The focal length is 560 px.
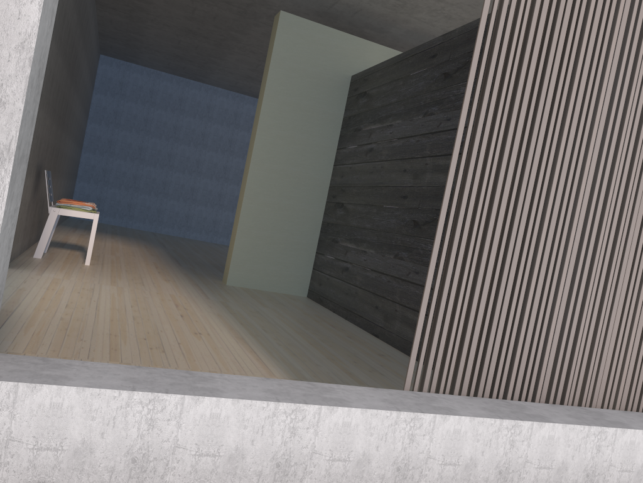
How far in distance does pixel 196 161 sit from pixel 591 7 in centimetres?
880

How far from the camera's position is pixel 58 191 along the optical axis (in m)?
6.50

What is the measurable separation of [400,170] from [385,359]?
144cm

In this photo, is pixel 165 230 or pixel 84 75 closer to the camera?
pixel 84 75

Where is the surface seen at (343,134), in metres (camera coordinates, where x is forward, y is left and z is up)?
(5.21, -0.20, 1.00)

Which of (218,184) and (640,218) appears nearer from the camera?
(640,218)

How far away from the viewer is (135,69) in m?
9.49

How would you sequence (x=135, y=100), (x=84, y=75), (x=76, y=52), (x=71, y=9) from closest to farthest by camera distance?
(x=71, y=9) < (x=76, y=52) < (x=84, y=75) < (x=135, y=100)

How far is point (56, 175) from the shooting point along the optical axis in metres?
5.93

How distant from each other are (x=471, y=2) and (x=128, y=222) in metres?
7.04

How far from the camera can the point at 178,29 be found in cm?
702

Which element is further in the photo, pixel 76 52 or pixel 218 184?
pixel 218 184

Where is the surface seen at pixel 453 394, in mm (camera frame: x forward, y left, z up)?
(1751, -416, -481)

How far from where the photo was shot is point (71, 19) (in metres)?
4.73

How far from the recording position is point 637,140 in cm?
193

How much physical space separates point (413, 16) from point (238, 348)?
3.74 meters

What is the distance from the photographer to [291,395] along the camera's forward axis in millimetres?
1388

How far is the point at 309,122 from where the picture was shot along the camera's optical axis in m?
5.18

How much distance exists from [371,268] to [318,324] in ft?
1.98

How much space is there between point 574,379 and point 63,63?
4.66 metres

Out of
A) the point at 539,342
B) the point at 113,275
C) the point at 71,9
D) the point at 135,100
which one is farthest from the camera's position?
the point at 135,100

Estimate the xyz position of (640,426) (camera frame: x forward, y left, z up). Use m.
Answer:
(1.80, -1.03, -0.60)

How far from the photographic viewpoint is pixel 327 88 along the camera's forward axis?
5.21m
